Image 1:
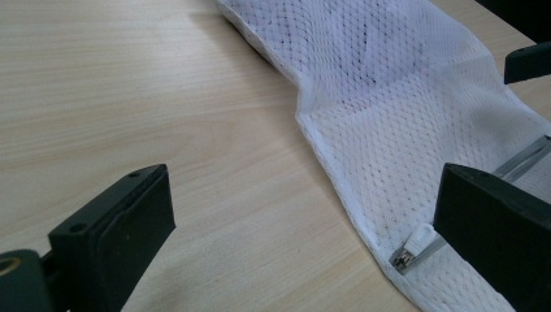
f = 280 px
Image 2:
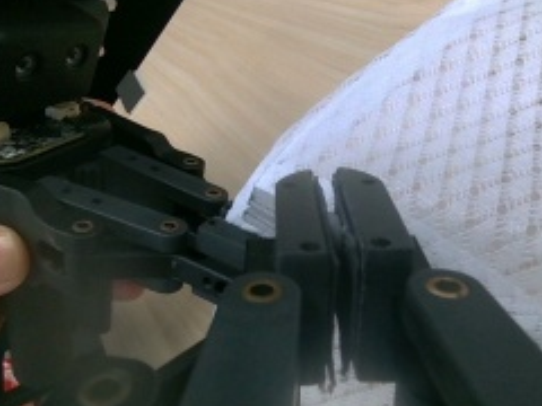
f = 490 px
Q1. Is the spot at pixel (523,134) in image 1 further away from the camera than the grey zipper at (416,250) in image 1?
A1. Yes.

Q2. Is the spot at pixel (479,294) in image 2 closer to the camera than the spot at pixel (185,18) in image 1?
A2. Yes.

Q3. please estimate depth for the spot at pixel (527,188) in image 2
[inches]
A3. Around 5.3 inches.

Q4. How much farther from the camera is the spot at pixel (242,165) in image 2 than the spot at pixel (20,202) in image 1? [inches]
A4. 4.8 inches.

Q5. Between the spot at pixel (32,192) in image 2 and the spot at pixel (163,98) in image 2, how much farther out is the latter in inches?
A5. Around 8.7 inches.

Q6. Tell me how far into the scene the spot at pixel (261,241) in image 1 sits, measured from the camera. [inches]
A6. Around 5.8 inches.

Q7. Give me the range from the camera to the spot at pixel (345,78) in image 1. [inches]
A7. Around 8.7 inches.

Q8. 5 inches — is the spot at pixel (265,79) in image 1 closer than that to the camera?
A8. No.

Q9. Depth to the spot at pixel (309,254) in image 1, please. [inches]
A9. Around 5.9 inches.

